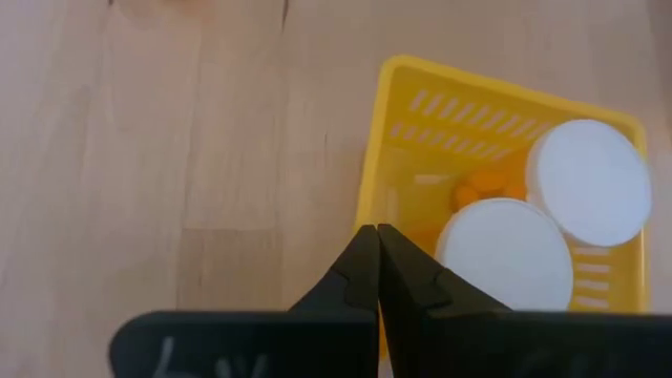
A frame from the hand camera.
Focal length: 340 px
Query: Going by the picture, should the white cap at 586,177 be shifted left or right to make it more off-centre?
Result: right
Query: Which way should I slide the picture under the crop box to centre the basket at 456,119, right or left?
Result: left
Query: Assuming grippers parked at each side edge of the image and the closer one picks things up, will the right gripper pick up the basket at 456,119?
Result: yes
